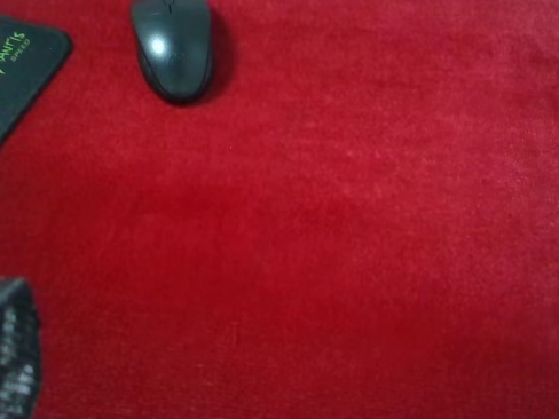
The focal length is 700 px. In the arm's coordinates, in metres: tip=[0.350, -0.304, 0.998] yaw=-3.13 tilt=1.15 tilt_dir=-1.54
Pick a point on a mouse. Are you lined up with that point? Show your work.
Mouse: at (172, 18)
Spot straight below the gripper: below the image
Offset right in the image ≈ -0.077 m
Offset up in the image ≈ 0.337 m
Image right, in the arm's axes = (cos(yaw), sin(yaw)) = (cos(-3.13), sin(-3.13)) = (-1.000, -0.012)
Image up, in the arm's axes = (-sin(yaw), cos(yaw)) = (0.012, -1.000)
Move = offset right × image right + offset up × image up = -0.077 × (-1.000, -0.012) + 0.337 × (0.012, -1.000) = (0.081, -0.336) m
Goal = tip + move = (0.350, -0.304) + (0.081, -0.336) = (0.431, -0.640) m
Length of the move = √(0.081² + (-0.336)²) = 0.346 m
Lined up (within 0.02 m)? 0.346 ≥ 0.02, so no
